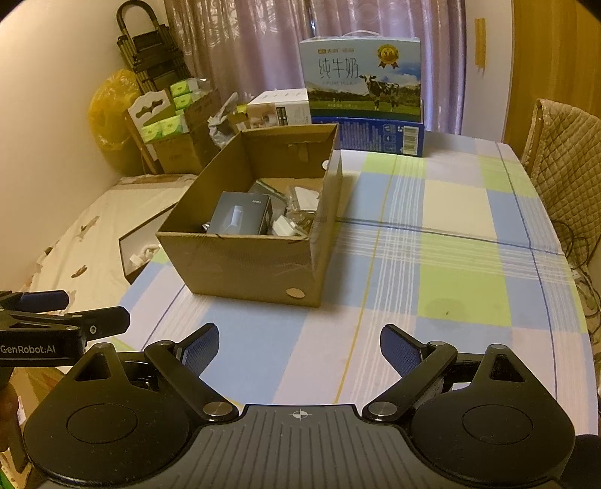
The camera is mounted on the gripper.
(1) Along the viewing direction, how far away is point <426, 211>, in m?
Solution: Roughly 0.481 meters.
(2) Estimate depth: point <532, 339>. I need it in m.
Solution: It's 0.277 meters away.
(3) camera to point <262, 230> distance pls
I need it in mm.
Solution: Somewhere near 400 millimeters.
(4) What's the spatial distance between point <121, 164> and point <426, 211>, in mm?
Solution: 1767 millimeters or so.
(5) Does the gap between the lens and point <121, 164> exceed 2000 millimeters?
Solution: nope
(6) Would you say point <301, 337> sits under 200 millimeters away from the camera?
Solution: nope
